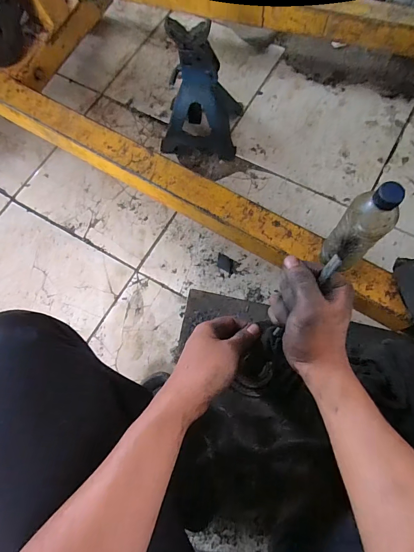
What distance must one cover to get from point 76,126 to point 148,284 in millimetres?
372

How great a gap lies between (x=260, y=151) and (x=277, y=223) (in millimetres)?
322

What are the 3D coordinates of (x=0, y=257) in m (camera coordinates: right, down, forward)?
(-0.497, -0.044, 0.815)

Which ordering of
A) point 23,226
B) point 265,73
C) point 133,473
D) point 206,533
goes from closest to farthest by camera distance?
point 133,473, point 206,533, point 23,226, point 265,73

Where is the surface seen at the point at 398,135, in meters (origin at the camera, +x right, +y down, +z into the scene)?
(0.491, -0.361, 0.869)

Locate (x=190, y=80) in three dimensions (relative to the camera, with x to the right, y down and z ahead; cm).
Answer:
(-3.7, -43.0, 74.5)

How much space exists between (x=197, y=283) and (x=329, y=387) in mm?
502

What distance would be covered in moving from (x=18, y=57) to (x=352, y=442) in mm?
951

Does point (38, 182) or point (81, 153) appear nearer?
point (81, 153)

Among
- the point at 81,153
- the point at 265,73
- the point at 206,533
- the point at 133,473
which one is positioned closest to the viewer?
the point at 133,473

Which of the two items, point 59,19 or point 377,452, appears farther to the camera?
point 59,19

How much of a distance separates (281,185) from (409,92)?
433 millimetres

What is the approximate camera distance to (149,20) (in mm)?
988

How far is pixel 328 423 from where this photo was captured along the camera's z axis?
0.31 m

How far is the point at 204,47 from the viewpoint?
0.68 m

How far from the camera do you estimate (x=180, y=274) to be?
79.3 cm

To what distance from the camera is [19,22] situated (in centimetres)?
72.3

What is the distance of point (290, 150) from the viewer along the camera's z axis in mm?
875

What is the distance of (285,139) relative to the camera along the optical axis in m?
0.88

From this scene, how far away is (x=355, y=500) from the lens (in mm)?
281

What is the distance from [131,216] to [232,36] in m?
0.61

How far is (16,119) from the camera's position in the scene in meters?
0.76

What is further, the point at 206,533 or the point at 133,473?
the point at 206,533
